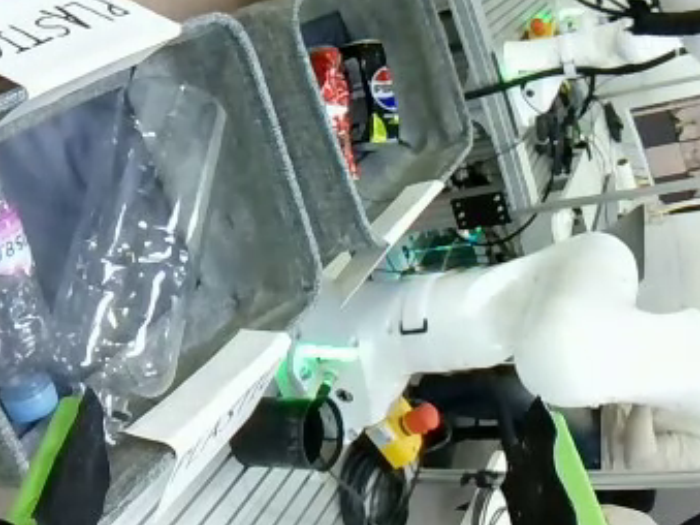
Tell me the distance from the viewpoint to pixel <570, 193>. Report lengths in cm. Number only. 211.7
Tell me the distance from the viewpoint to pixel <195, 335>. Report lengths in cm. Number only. 55.3
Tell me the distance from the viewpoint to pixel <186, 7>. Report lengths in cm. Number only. 59.5
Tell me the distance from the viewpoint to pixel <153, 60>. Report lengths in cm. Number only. 49.8
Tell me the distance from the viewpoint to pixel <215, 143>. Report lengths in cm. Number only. 54.0
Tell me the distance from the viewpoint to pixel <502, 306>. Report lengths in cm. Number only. 78.8
